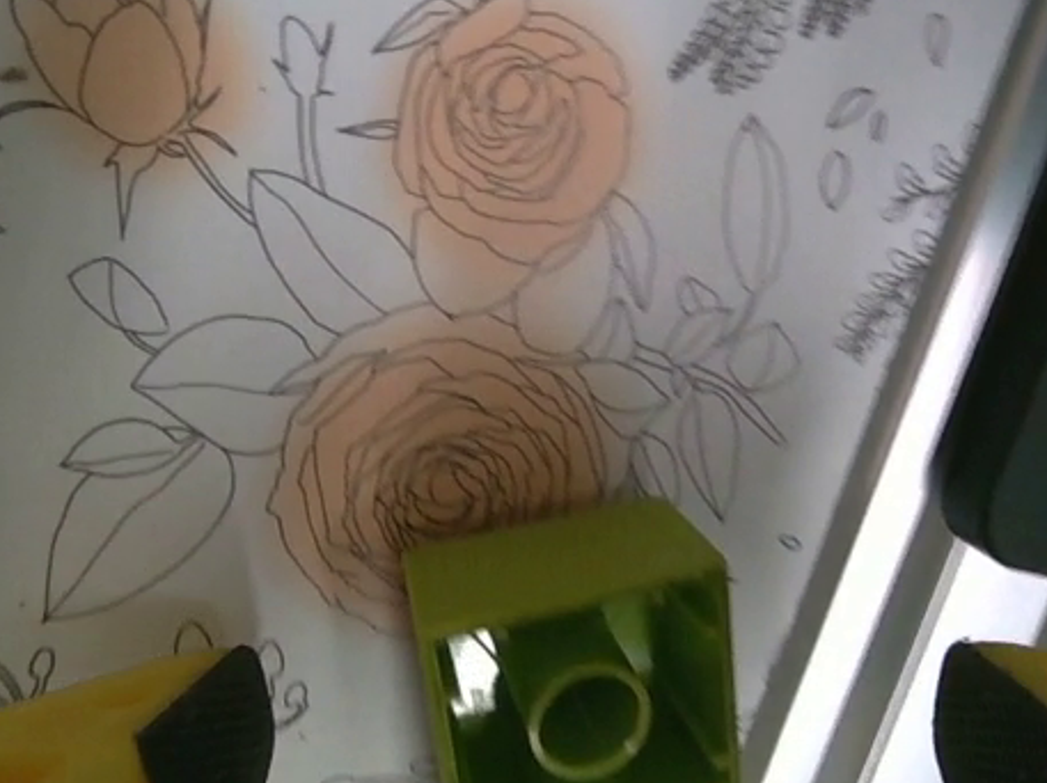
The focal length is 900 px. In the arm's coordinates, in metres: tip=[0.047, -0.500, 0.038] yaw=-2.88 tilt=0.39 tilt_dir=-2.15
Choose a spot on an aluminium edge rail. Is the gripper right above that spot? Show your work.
Aluminium edge rail: pixel (876, 566)
Going straight down, the gripper lands at: (602, 687)
Error right in the picture ≈ 0.046 m
Error up in the picture ≈ -0.001 m
Picture right, in the arm's axes = (cos(yaw), sin(yaw)) = (cos(-2.88), sin(-2.88)) = (-0.966, -0.259)
Picture up, in the arm's axes = (-sin(yaw), cos(yaw)) = (0.259, -0.966)
Move = error right * picture right + error up * picture up = 0.046 * (-0.966, -0.259) + (-0.001) * (0.259, -0.966) = (-0.045, -0.011) m
Target = tip + move = (0.047, -0.500) + (-0.045, -0.011) = (0.002, -0.511) m
Length of the move = sqrt((-0.045)^2 + (-0.011)^2) = 0.046 m
Lined up (within 0.02 m)? 0.046 >= 0.02, so no
